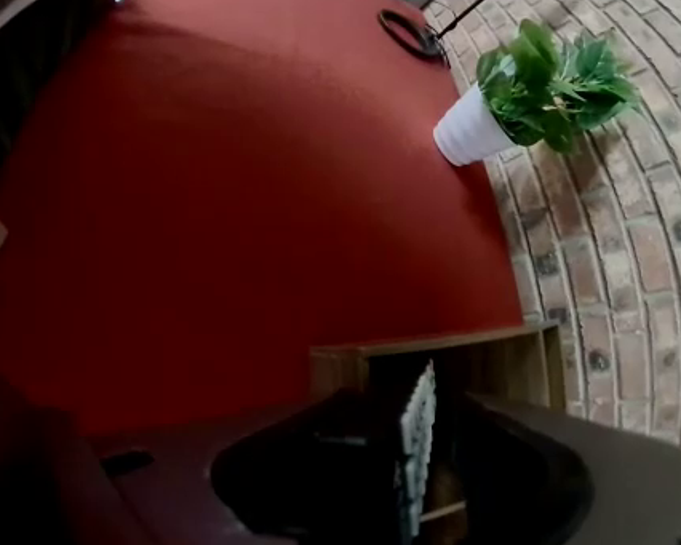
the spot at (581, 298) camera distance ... 279 millimeters
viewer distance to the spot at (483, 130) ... 257 millimeters
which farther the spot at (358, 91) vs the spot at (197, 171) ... The spot at (358, 91)
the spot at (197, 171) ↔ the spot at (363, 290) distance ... 167 millimeters
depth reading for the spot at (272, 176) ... 199 millimeters
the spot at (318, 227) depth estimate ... 211 millimeters
